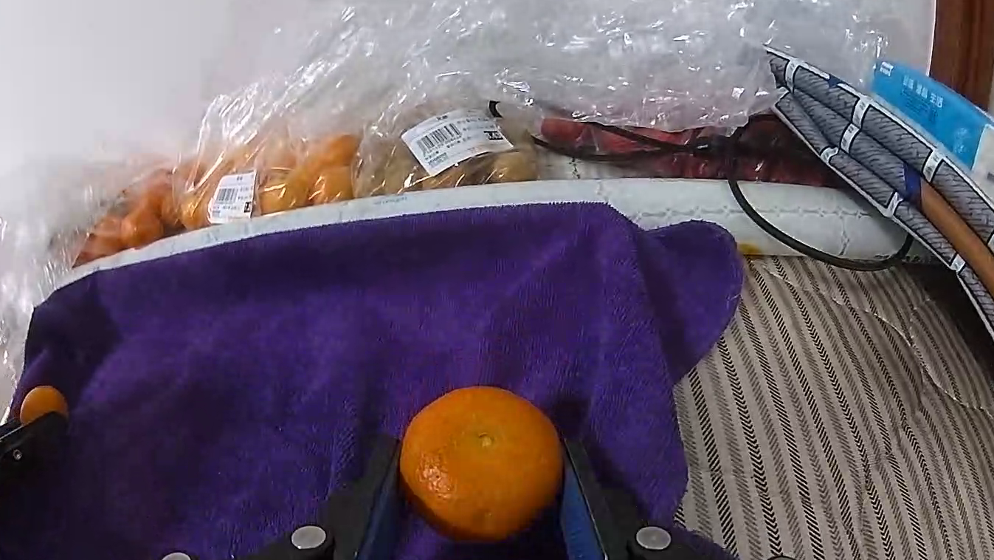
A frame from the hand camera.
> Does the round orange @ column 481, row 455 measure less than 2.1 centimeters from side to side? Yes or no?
No.
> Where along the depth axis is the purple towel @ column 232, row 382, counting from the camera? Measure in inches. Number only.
7.2
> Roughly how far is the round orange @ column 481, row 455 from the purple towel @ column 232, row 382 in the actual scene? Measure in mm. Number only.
139
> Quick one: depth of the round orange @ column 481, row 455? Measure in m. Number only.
0.102
